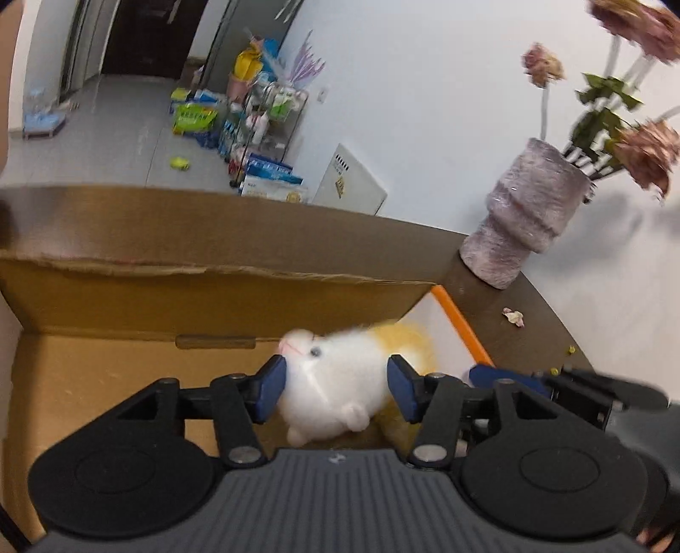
Checking: how far is the white-and-yellow plush toy @ (340, 383) from my camera right now?

~15.4 cm.

The surface at (167, 111) and the white-and-yellow plush toy @ (340, 383): distance?

~316.7 cm.

What depth does the camera see the open brown cardboard box @ (127, 298) at?

~15.6 cm.

What depth does the camera see the surface at (380, 455) at?

~6.0 cm.

